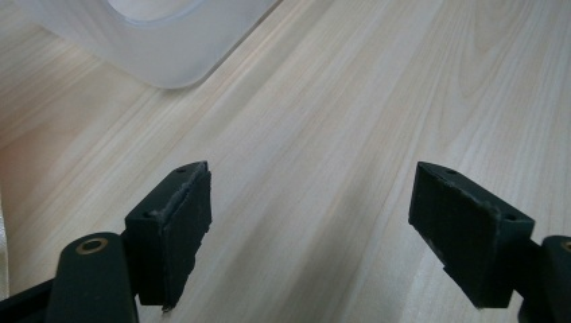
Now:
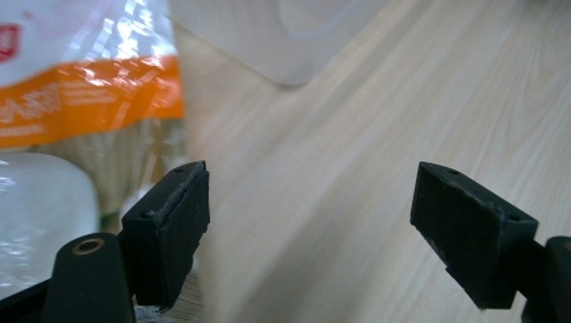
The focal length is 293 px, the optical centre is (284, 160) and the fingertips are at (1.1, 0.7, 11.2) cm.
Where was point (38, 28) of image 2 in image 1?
out of view
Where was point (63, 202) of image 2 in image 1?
out of view
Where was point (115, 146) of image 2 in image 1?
out of view
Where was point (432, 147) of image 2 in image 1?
[353, 147]
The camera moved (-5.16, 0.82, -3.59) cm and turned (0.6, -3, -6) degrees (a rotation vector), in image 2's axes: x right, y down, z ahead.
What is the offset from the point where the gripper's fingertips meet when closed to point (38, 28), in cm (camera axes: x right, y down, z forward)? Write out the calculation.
Same point in image 1: out of view, so can't triangulate
Depth ≈ 15.3 cm
Right of the camera ≈ -13.0 cm
Down from the camera ≈ -7.0 cm
From the fingertips = (right, down, depth) − fingertips = (-13.0, -7.0, 15.3) − (1.1, 0.7, 11.2) = (-14.1, -7.7, 4.1) cm
Would closing now pinch that exact spot? no
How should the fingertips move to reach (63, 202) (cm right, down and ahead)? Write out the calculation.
Same point in image 1: out of view, so can't triangulate
Depth ≈ 13.1 cm
Right of the camera = (x − centre x) × depth / focal length = (63 − 284) × 13.1 / 293 = -9.9 cm
Down from the camera = (y − centre y) × depth / focal length = (202 − 160) × 13.1 / 293 = 1.9 cm
From the fingertips = (right, down, depth) − fingertips = (-9.9, 1.9, 13.1) − (1.1, 0.7, 11.2) = (-11.0, 1.2, 1.9) cm
Would closing now pinch that exact spot? no
